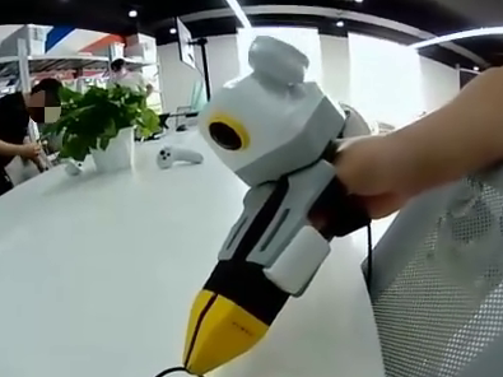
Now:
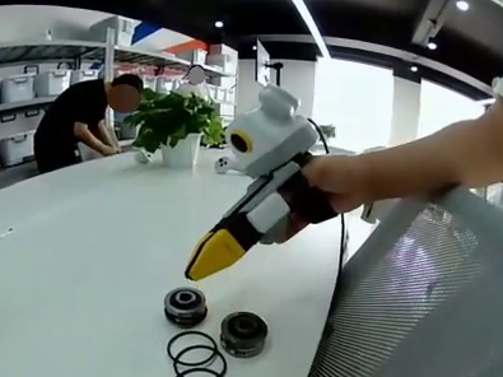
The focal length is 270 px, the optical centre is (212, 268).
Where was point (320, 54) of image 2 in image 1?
[240, 25]
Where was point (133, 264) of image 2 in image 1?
[88, 344]
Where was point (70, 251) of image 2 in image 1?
[4, 335]
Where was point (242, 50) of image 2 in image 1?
[159, 36]
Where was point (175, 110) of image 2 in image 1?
[99, 105]
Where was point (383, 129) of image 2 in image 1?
hidden
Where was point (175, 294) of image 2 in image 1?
out of view
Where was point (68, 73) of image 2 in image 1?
out of view
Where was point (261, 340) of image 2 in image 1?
out of view
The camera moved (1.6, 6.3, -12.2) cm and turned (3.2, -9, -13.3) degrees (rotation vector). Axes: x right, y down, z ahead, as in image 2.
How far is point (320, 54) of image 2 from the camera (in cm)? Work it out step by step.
Same point in image 1: (240, 25)
Lens distortion: too large to triangulate
Depth by eye ≈ 388.1 cm
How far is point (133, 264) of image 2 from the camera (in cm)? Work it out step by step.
Same point in image 1: (88, 344)
Lens distortion: too large to triangulate
Depth by eye ≈ 35.2 cm
